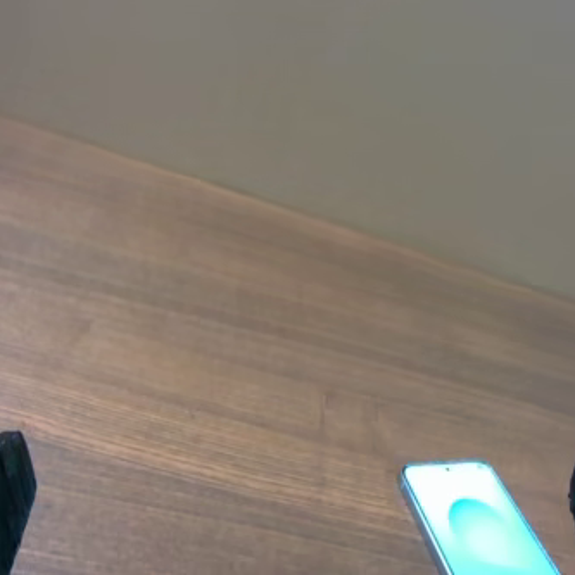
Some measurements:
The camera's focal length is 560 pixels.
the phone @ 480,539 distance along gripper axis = 5.7 inches
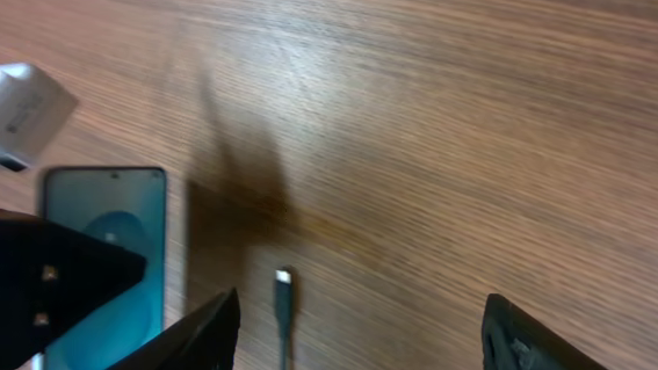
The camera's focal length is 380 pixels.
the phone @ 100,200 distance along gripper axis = 4.3 inches
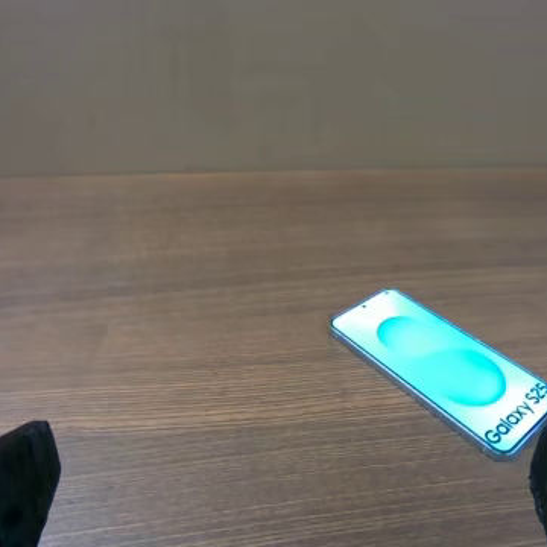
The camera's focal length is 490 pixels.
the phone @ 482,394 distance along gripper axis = 6.7 inches
